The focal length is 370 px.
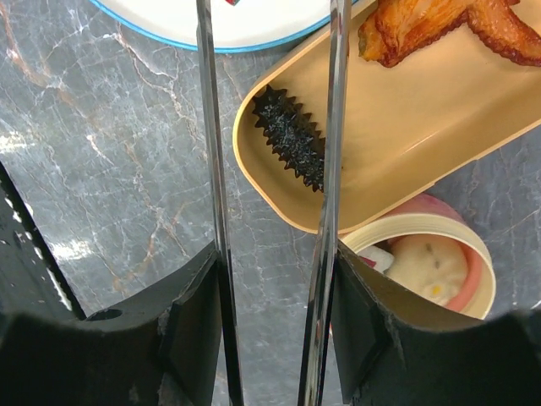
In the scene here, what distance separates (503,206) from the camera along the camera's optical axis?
0.836 ft

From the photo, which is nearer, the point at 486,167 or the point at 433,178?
the point at 433,178

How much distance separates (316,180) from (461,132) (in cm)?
9.1

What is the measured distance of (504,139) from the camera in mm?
187

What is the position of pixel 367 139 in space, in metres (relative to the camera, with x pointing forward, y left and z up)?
(0.231, -0.062, 0.040)

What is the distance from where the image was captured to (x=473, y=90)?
8.36 inches

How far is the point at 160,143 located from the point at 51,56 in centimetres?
7.9

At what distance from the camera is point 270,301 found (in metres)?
0.31

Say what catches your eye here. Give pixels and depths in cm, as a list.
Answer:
- chicken wing (439, 21): 18.0 cm
- pale rice ball (431, 266): 23.9 cm
- oval tan lunch box (397, 110): 22.1 cm

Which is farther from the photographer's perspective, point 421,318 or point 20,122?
point 20,122

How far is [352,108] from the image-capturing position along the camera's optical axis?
0.728 feet

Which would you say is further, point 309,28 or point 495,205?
point 495,205

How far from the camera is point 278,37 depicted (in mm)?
190

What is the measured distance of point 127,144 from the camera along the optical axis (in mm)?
245

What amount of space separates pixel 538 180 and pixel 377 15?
6.54 inches

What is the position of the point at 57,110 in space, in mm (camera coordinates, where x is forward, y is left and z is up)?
(236, 136, 59)

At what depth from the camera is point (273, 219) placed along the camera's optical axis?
0.880ft

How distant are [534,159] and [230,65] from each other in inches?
8.18
